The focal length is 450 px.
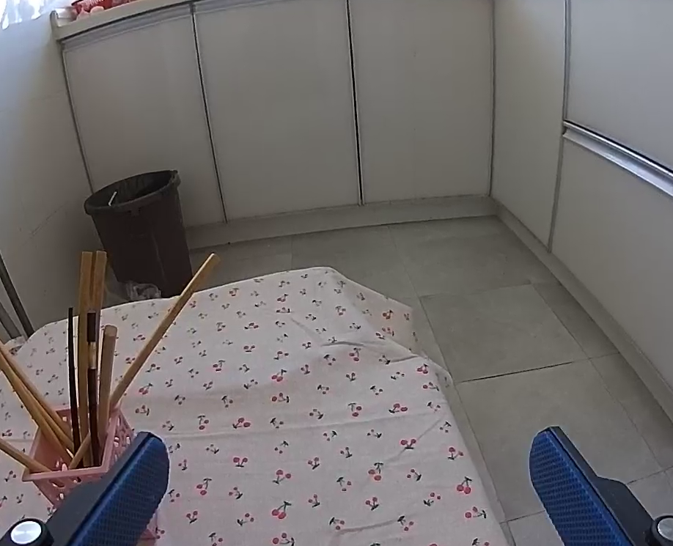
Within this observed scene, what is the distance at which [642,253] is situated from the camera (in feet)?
2.15

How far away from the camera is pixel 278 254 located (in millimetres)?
1291

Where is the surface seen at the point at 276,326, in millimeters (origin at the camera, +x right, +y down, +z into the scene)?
(-73, 64, 538)

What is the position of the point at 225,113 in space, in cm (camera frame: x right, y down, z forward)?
(-30.2, -43.6, 115.4)

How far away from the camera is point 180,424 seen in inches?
16.31

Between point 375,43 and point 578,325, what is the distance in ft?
2.85

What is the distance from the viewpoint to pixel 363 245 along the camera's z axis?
4.278ft

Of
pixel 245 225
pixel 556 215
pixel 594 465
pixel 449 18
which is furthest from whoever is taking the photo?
pixel 245 225

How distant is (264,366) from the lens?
47.4 cm

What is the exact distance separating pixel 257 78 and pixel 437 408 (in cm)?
100.9

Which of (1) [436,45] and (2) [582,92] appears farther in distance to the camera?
(1) [436,45]

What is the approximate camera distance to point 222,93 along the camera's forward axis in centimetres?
112.5

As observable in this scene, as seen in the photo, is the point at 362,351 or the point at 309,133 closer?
the point at 362,351

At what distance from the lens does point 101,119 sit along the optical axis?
3.651ft

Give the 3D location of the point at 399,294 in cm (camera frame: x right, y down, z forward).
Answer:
(14.9, 5.2, 106.8)

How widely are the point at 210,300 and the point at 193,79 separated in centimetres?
77.9

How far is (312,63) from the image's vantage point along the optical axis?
111.1cm

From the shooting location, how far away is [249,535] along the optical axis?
0.31 m

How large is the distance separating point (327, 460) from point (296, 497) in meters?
0.05

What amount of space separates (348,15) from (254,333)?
36.38 inches

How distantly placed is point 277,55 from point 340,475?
106.2 centimetres

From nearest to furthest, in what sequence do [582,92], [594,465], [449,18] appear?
[594,465] → [582,92] → [449,18]

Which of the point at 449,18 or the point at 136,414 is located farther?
the point at 449,18
